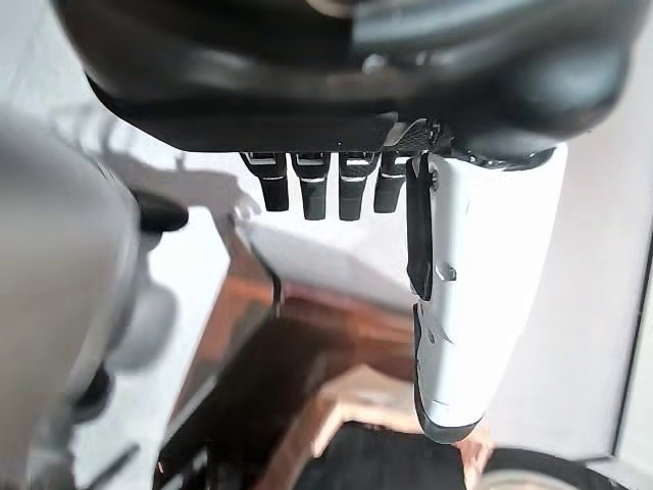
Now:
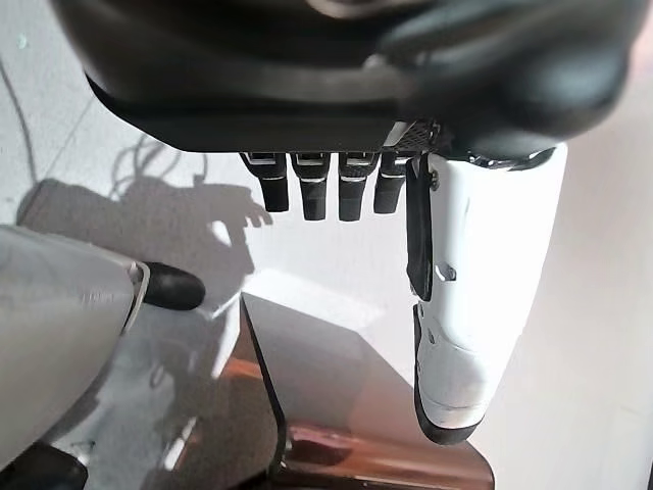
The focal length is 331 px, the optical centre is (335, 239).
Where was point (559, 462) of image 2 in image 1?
[539, 359]
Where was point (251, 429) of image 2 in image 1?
[254, 342]
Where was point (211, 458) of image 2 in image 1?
[220, 370]
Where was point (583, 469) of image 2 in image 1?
[560, 363]
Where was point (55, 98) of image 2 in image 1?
out of view
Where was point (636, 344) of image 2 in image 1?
[609, 250]
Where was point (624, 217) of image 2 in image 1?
[599, 127]
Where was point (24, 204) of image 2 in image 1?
out of view
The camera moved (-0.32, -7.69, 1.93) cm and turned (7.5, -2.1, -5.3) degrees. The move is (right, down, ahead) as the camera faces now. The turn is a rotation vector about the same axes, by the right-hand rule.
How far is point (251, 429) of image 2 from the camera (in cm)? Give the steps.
Same point in image 1: (254, 342)
Lens distortion: small
Without the rotation = (254, 342) rotated by (-7.5, 2.1, 5.3) degrees = (252, 383)
Parallax in y = 383 - 429 = -46 px
Pixels from centre = 383 - 239 = 144 px
Depth = (focal length * move down - pixels from centre * move ahead) / parallax = (331 * (-7.69) - 144 * 1.93) / (-46) = (-2545.39 - 277.92) / (-46) = -2823.31 / (-46) = 61.4 cm
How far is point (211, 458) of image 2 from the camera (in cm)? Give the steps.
Same point in image 1: (220, 370)
Lens distortion: small
Without the rotation = (220, 370) rotated by (-7.5, 2.1, 5.3) degrees = (213, 409)
Parallax in y = 409 - 458 = -49 px
Pixels from centre = 409 - 239 = 170 px
Depth = (focal length * move down - pixels from centre * move ahead) / parallax = (331 * (-7.69) - 170 * 1.93) / (-49) = (-2545.39 - 328.1) / (-49) = -2873.49 / (-49) = 58.6 cm
